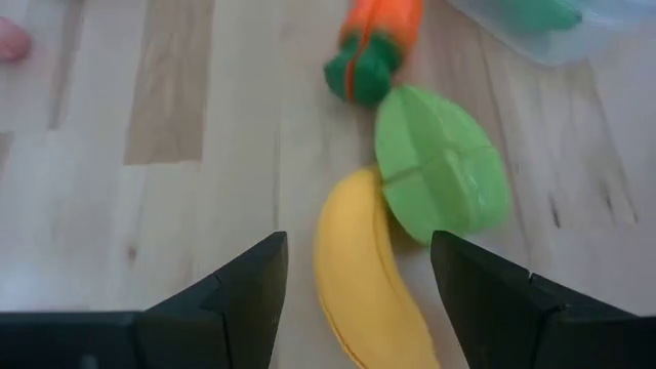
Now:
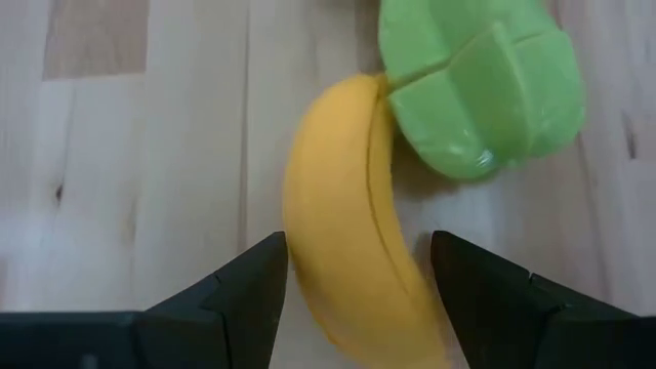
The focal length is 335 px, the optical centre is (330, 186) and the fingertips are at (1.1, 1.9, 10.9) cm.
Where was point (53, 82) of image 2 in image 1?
[131, 166]
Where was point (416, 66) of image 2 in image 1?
[401, 169]
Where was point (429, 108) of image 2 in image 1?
[409, 197]
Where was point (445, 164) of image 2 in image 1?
[420, 234]
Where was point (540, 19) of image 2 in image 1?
[480, 141]
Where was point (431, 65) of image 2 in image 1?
[410, 167]
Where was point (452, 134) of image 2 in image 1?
[424, 214]
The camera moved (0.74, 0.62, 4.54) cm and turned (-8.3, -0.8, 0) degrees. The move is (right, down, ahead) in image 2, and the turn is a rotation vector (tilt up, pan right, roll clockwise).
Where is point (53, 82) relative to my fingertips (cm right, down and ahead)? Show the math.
Match in image 1: (131, 166)
Lens distortion: small
Corrected for the turn = (131, 166) rotated by (8.3, 0.8, 0) degrees = (134, 117)
Parallax in x = 134 - 53 = 81 px
Pixels from centre = 134 - 330 = -196 px
Depth = (focal length * move right - pixels from centre * move ahead) / parallax = (335 * 0.74 - (-196) * 4.54) / 81 = (247.9 - (-889.84)) / 81 = 1137.74 / 81 = 14.0 cm
Right of the camera = (x - centre x) * depth / focal length = (53 - 330) * 14.0 / 335 = -11.6 cm
Down from the camera = (y - centre y) * depth / focal length = (82 - 186) * 14.0 / 335 = -4.3 cm
From the fingertips = (right, down, depth) - fingertips = (-11.6, -4.3, 14.0) - (1.1, 1.9, 10.9) = (-12.7, -6.2, 3.1) cm
Would the fingertips close on that exact spot? no
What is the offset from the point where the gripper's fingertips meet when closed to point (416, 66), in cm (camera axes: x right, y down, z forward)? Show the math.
Match in image 1: (401, 169)
Lens distortion: small
Corrected for the turn = (401, 169) rotated by (8.3, 0.8, 0) degrees = (407, 120)
Parallax in y = 120 - 66 = 54 px
Pixels from centre = 120 - 186 = -66 px
Depth = (focal length * move down - pixels from centre * move ahead) / parallax = (335 * 0.62 - (-66) * 4.54) / 54 = (207.7 - (-299.64)) / 54 = 507.34 / 54 = 9.4 cm
Right of the camera = (x - centre x) * depth / focal length = (416 - 330) * 9.4 / 335 = 2.4 cm
Down from the camera = (y - centre y) * depth / focal length = (66 - 186) * 9.4 / 335 = -3.4 cm
From the fingertips = (right, down, depth) - fingertips = (2.4, -3.4, 9.4) - (1.1, 1.9, 10.9) = (1.3, -5.3, -1.5) cm
Would the fingertips close on that exact spot? no
